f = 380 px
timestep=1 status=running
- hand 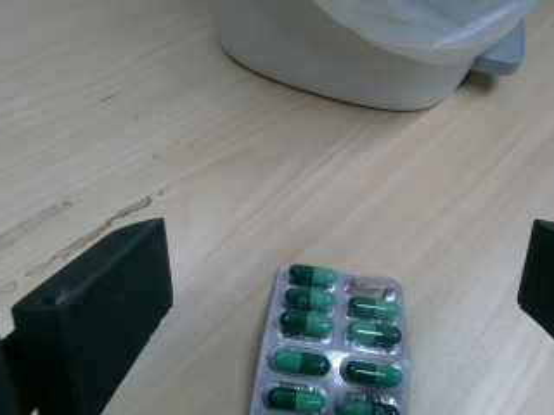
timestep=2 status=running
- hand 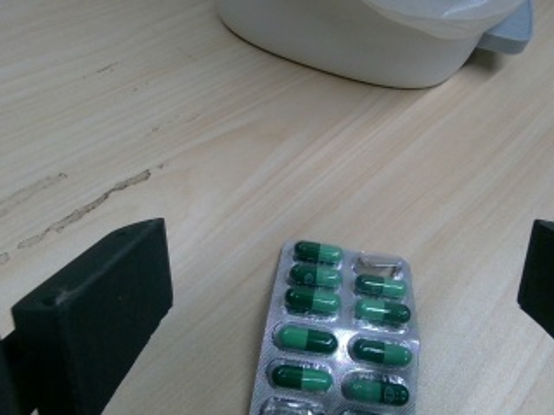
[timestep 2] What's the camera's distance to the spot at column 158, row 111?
about 8.3 in
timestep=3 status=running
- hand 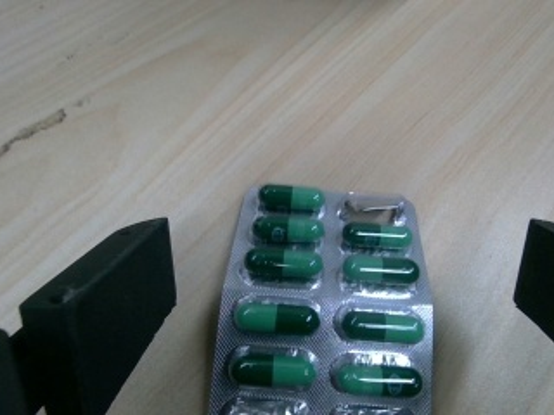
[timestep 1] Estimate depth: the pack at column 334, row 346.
about 5.8 in
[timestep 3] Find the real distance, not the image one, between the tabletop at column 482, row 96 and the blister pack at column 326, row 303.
about 4.5 in
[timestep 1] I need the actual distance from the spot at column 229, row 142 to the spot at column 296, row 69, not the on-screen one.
about 2.5 in
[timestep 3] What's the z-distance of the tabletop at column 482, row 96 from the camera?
about 5.9 in
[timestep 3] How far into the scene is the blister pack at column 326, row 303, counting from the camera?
about 4.1 in
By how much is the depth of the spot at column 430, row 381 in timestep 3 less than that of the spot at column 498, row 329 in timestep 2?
2.3 in
